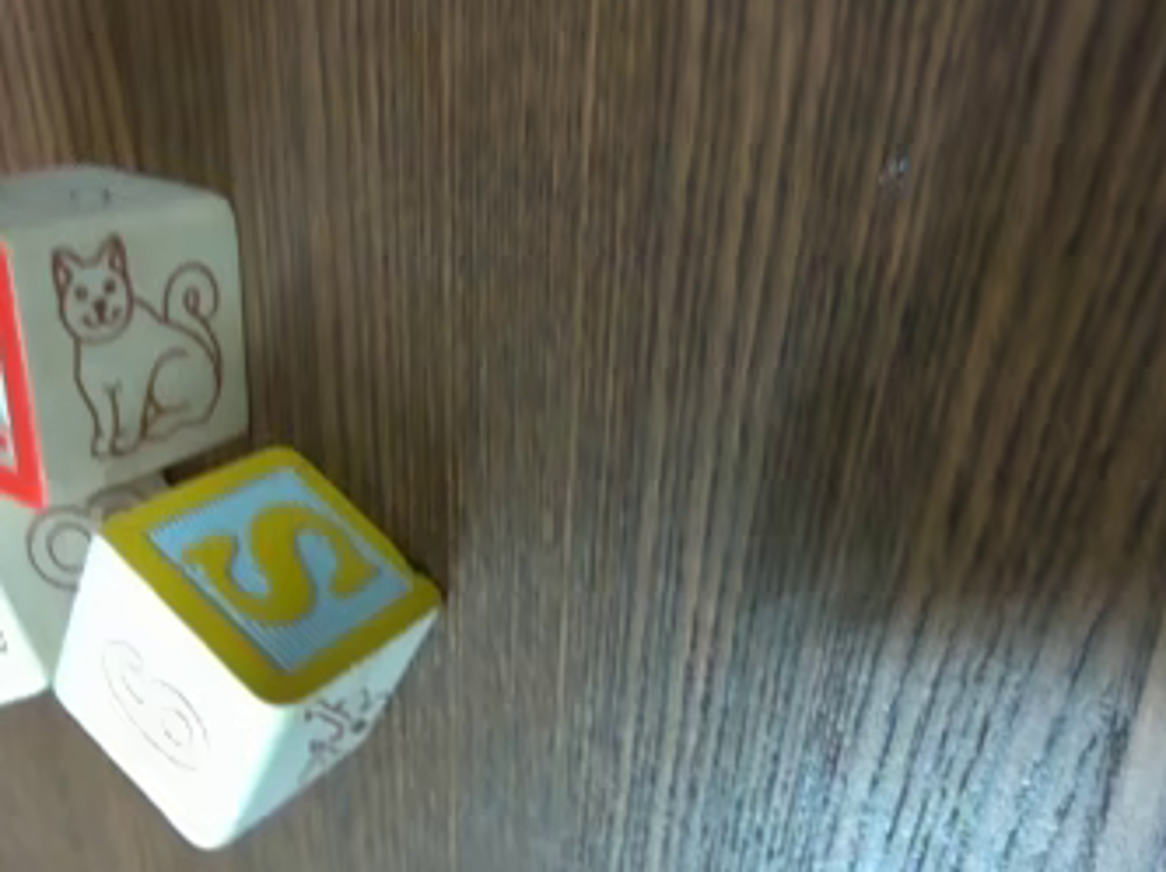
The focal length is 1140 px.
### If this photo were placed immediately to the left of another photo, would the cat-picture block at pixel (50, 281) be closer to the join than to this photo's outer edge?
No

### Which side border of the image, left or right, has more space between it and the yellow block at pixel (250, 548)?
Right

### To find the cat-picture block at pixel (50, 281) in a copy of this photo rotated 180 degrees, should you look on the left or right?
Right

